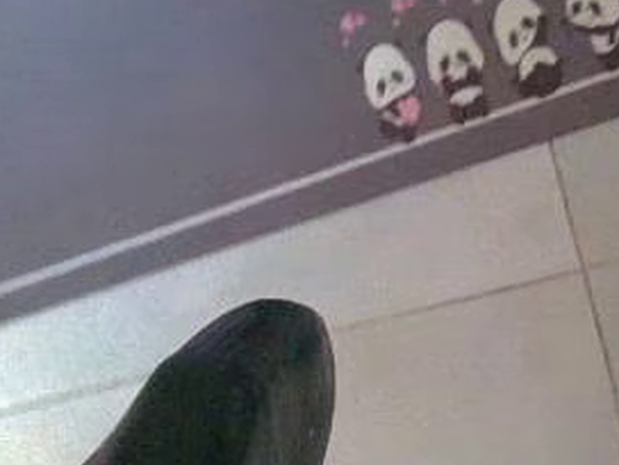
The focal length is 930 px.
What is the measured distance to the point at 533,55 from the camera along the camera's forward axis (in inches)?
23.95

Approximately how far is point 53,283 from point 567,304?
40.4cm

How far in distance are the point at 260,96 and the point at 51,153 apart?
0.178m

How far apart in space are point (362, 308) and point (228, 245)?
11.3 centimetres

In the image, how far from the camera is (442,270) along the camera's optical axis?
2.136 feet

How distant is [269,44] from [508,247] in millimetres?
222

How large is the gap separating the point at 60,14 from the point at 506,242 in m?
0.370

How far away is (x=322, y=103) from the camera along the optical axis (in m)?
0.664

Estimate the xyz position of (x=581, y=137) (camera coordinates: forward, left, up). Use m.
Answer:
(0.605, -0.184, 0.064)

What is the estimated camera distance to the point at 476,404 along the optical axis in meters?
0.654

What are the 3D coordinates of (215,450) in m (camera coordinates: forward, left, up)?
(0.070, 0.007, -0.016)

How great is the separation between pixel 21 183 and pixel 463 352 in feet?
1.208

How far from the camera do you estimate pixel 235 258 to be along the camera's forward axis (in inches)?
27.82

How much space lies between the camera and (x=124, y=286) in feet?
2.438

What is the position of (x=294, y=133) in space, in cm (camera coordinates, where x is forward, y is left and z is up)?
(67.5, 0.9, 7.0)

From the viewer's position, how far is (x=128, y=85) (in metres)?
0.715

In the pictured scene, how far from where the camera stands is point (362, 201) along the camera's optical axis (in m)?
0.664

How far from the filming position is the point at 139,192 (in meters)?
0.726
